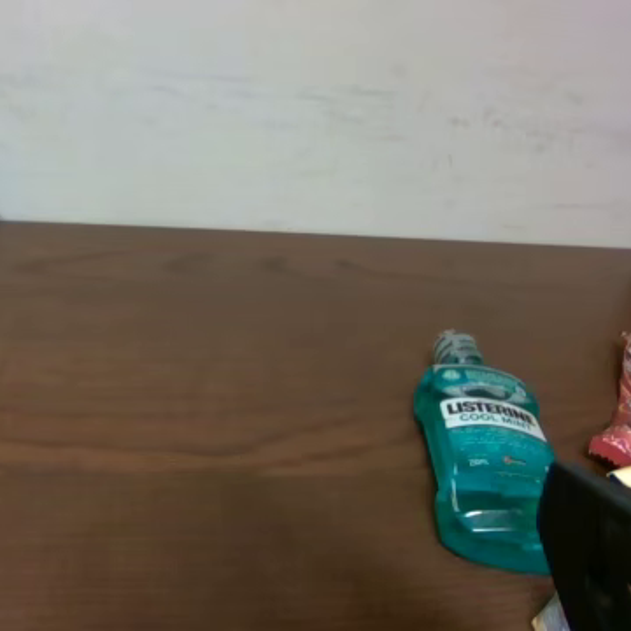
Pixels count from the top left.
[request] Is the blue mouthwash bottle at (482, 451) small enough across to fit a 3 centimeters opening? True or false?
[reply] false
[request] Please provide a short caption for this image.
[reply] A bottle of Listerine Cool Mint lies on a wooden surface near a partly visible red wrapper.
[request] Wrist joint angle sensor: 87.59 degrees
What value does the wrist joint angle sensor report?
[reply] The wrist joint angle sensor reports 87.59 degrees.
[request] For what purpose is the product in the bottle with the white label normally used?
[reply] Rinsing the mouth and freshening breath
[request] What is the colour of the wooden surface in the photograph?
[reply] Dark brown
